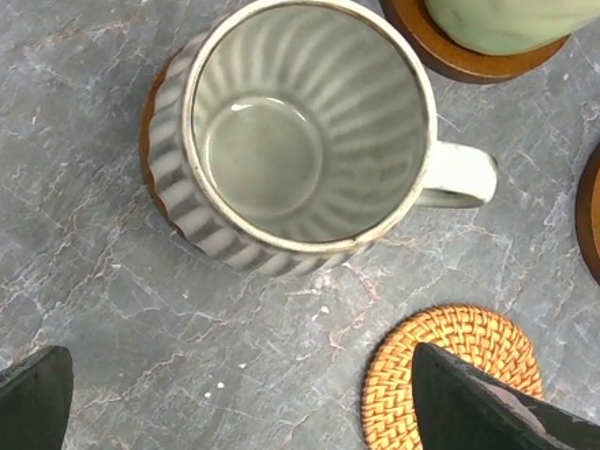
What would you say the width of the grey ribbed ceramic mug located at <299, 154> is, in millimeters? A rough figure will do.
102 mm
